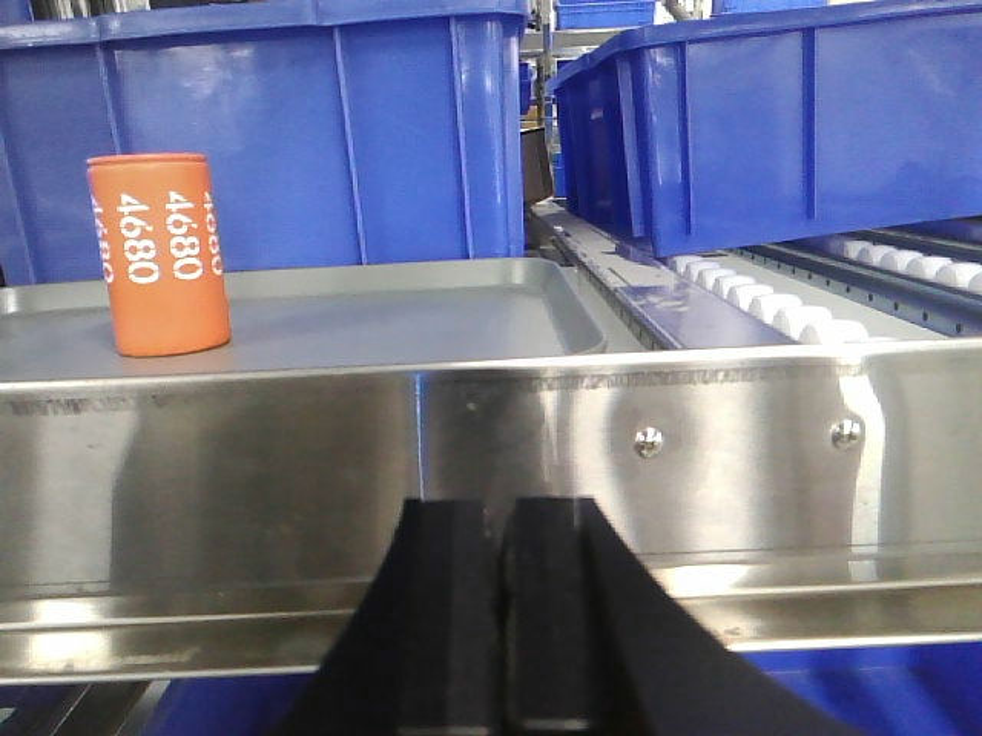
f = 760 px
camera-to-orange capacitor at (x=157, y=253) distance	31.7 centimeters
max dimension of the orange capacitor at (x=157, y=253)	8.5 centimeters
